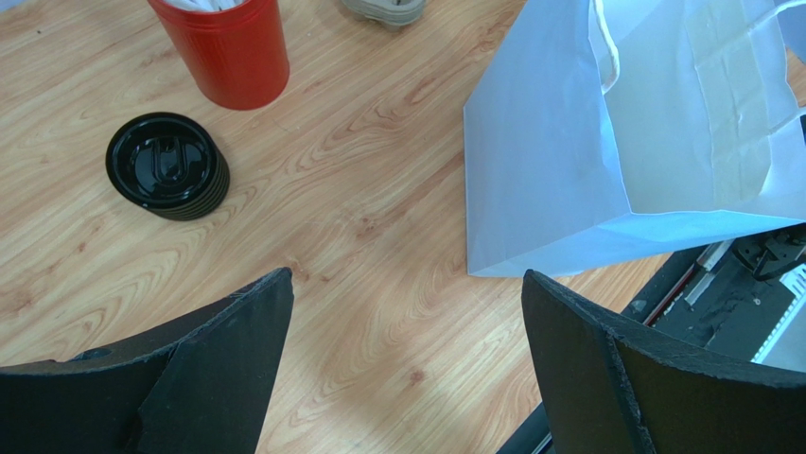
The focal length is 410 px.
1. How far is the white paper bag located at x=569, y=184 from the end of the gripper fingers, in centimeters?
15.1 cm
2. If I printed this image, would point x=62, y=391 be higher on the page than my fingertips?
no
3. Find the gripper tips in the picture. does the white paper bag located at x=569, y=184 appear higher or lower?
higher
